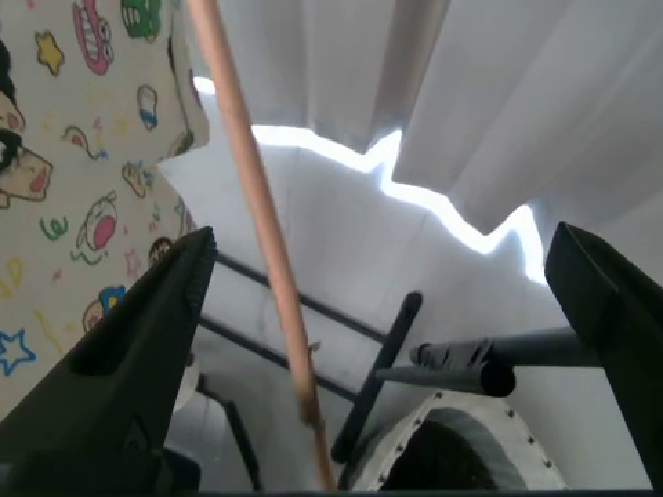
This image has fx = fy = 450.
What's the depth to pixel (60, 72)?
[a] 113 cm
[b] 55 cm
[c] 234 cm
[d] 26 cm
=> [d] 26 cm
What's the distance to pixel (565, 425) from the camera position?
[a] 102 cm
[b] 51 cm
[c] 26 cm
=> [a] 102 cm
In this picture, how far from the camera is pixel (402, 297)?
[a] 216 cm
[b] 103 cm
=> [b] 103 cm
